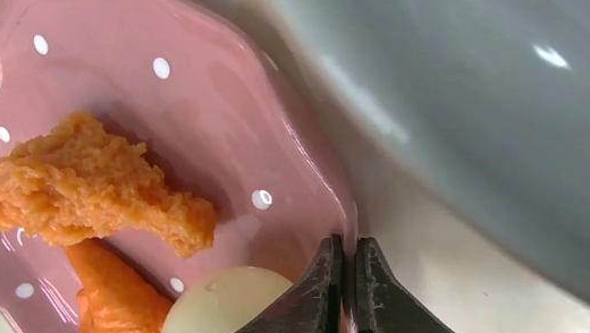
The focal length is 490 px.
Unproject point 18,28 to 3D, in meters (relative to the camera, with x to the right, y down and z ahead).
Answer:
(-0.094, -0.047, 0.185)

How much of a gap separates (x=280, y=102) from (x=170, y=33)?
1.64 inches

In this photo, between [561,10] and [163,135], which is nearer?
[561,10]

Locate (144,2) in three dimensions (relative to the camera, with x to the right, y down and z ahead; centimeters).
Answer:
(-4.4, -4.9, 15.5)

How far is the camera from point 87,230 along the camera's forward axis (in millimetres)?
172

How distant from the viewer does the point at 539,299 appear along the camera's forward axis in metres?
0.13

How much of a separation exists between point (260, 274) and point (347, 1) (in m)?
0.08

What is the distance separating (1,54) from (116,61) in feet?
0.18

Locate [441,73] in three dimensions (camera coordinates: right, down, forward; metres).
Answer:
(0.038, -0.024, 0.124)

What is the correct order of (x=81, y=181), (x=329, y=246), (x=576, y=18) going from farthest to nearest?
1. (x=81, y=181)
2. (x=329, y=246)
3. (x=576, y=18)

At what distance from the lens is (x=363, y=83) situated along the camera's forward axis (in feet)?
0.44

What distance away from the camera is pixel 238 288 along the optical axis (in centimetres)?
14.2

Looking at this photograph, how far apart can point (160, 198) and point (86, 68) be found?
53 mm

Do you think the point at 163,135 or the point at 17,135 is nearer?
the point at 163,135

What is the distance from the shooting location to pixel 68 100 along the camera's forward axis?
0.19 m

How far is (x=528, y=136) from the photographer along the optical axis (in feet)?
0.39

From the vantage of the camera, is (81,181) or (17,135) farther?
(17,135)

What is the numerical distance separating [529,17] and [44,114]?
0.17 meters

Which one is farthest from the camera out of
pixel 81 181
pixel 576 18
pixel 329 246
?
pixel 81 181

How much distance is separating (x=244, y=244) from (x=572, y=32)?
11.8cm

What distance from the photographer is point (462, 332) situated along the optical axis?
15.0 centimetres

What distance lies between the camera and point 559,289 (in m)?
0.13

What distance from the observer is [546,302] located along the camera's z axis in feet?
0.43
